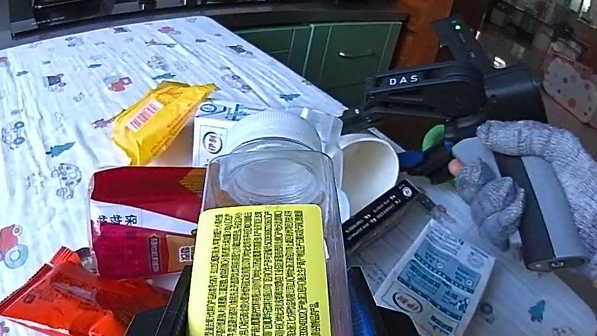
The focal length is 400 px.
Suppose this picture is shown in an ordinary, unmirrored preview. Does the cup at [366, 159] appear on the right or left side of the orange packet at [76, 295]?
Right.

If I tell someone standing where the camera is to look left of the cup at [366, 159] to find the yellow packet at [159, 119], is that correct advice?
Yes.

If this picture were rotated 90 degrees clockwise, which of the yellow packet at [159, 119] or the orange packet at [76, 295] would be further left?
The orange packet.

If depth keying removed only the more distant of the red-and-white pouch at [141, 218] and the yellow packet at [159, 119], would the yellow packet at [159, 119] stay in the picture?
No.

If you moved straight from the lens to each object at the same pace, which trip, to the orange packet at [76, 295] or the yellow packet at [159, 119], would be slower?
The yellow packet.

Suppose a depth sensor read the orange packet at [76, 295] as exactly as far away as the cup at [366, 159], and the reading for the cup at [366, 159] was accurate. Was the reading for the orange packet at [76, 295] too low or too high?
Too high.

